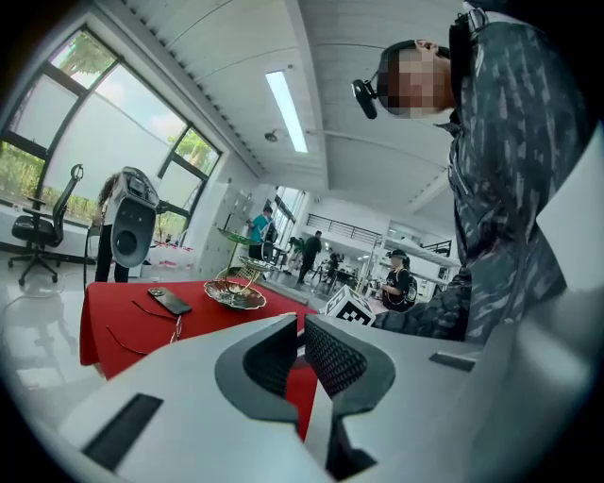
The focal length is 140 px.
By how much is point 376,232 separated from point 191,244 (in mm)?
4853

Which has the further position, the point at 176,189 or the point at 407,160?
the point at 176,189

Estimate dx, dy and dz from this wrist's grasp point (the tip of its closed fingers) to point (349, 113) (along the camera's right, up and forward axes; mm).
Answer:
(616, 1727, 1309)

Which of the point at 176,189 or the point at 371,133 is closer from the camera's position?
the point at 371,133

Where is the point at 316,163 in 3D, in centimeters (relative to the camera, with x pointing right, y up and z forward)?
(31.7, 165.1, 274.0)

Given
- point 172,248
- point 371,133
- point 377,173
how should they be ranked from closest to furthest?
point 371,133 < point 172,248 < point 377,173

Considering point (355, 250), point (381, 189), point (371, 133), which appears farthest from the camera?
point (355, 250)

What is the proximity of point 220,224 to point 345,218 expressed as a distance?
3.640 metres

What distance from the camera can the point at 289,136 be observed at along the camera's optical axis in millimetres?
2180

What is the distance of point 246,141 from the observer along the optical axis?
8.343ft

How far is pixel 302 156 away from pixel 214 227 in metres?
2.203

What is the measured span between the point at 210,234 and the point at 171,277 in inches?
39.64

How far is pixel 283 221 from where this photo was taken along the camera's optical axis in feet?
15.304

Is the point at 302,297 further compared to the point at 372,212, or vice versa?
the point at 372,212

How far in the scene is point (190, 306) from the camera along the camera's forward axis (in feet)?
1.197

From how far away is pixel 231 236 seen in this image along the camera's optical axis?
44.4 cm

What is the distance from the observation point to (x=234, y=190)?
252.8 centimetres

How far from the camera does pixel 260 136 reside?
2328 mm

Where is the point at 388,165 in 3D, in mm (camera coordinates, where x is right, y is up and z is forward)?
(1486, 1323, 2045)

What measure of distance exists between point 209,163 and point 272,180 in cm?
161.3

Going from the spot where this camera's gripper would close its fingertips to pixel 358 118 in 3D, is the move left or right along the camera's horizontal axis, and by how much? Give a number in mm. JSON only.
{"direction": "right", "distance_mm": 736}

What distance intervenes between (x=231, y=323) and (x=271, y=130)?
2862 mm

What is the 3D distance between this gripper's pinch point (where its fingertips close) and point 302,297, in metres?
3.039

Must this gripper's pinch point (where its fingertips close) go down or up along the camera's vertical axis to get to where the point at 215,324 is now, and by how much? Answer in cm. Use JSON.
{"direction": "down", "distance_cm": 19.2}

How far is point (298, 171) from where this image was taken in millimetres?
3243

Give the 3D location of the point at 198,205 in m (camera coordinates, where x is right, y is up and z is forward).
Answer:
(-2.083, 0.763, 2.483)

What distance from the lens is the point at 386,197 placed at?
114.89 inches
